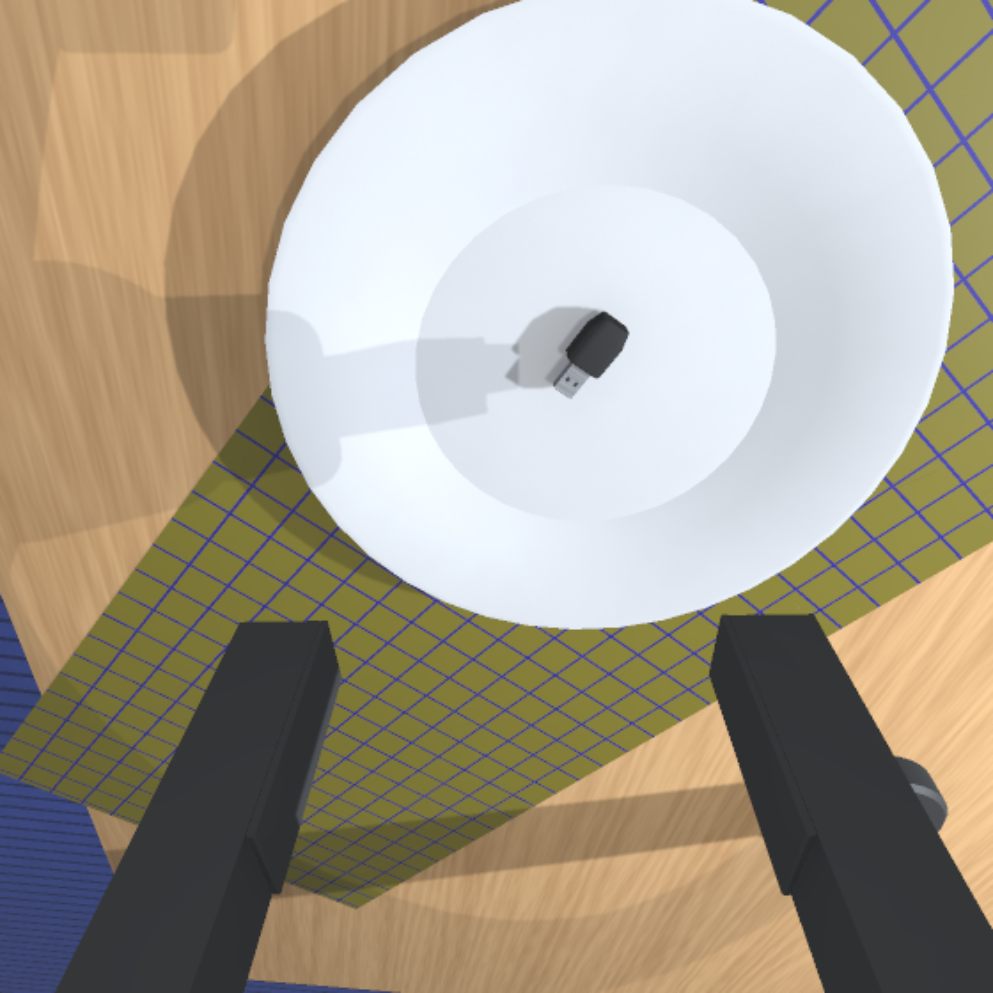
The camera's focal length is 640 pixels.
the plate located at (651, 222) side relative to gripper (left/right) - Right.
the plate located at (651, 222) depth estimate - 20.9 cm.
the plug located at (591, 351) left or right of hand - Right.
